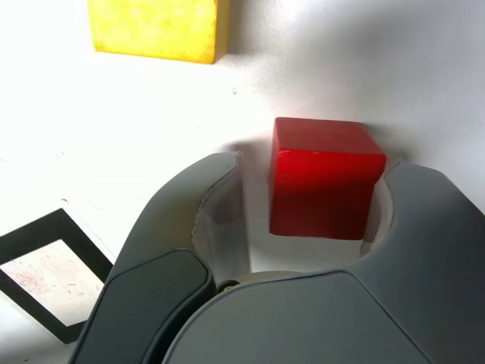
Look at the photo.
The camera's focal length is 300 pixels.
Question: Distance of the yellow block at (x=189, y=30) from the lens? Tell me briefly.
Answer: Approximately 9.4 centimeters.

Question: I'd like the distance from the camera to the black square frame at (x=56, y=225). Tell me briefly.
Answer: It's 18.6 centimeters away.

